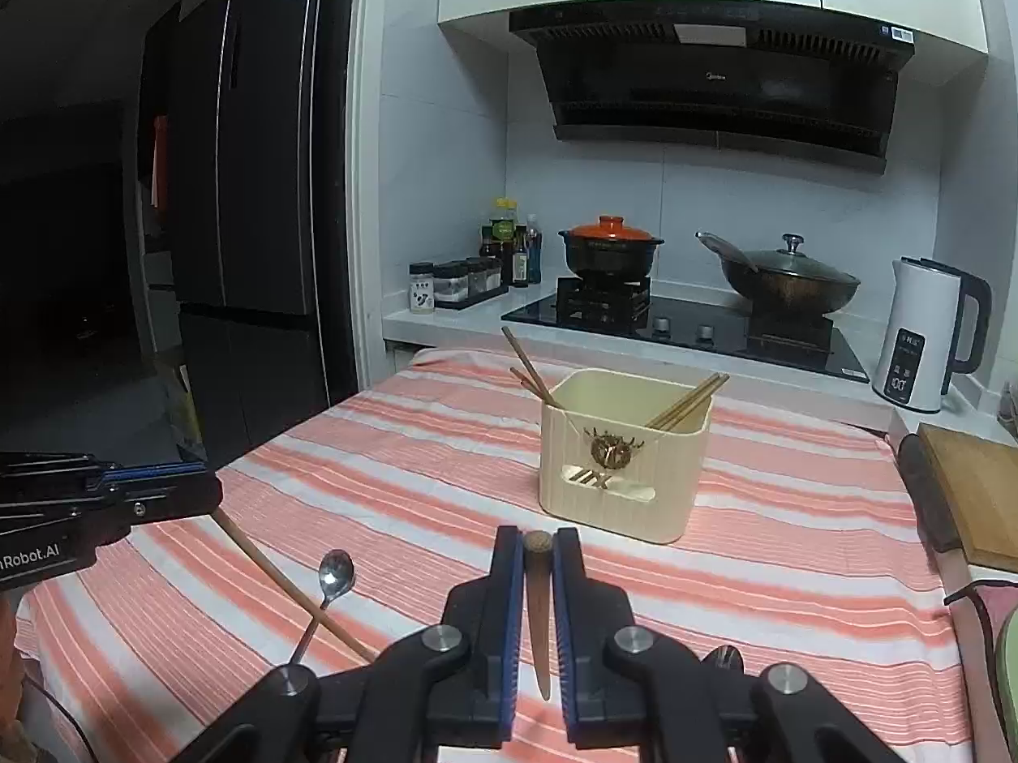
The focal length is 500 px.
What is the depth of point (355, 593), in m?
0.40
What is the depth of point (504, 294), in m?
1.29
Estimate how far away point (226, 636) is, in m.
0.33
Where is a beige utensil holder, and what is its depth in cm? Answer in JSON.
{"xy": [644, 496], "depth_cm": 46.7}
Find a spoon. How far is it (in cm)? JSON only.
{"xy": [337, 565], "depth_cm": 40.5}
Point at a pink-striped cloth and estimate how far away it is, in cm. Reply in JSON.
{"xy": [801, 558], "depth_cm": 44.0}
